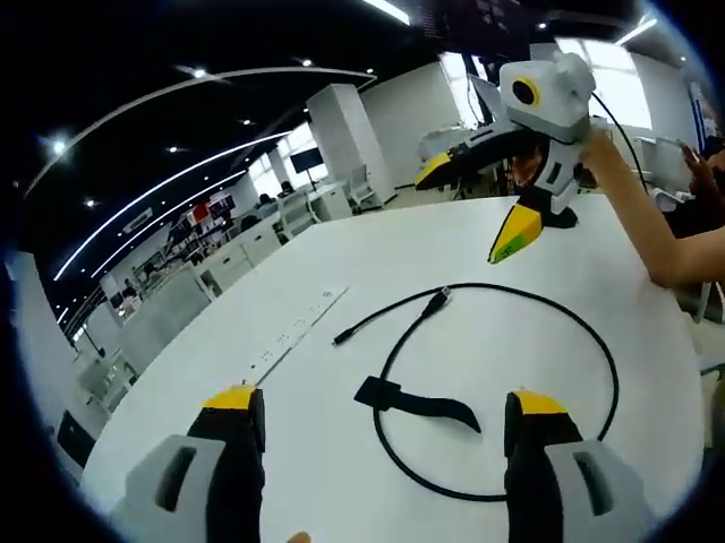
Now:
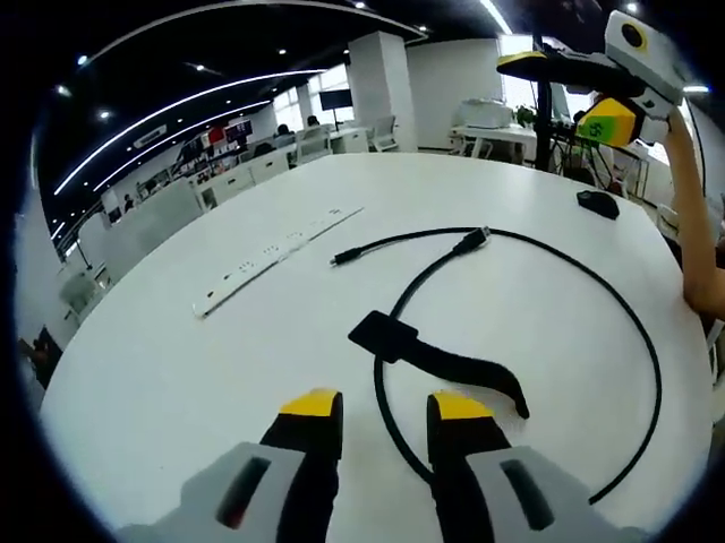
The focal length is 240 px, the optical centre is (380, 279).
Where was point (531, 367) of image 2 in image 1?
[489, 395]
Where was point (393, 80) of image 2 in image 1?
[356, 129]
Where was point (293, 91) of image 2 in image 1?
[265, 157]
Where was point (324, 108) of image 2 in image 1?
[297, 170]
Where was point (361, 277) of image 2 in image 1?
[357, 352]
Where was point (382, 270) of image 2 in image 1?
[371, 343]
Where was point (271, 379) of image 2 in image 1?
[306, 437]
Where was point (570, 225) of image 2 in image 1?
[528, 253]
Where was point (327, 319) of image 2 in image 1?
[337, 389]
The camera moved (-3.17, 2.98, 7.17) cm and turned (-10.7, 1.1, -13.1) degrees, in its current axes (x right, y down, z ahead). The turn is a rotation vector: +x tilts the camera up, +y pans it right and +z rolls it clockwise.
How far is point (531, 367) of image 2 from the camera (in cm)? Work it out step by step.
Same point in image 1: (489, 395)
Lens distortion: too large to triangulate
Depth by eye ≈ 13.5 cm
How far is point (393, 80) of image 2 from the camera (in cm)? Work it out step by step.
Same point in image 1: (356, 129)
Lens distortion: too large to triangulate
Depth by eye ≈ 280.3 cm
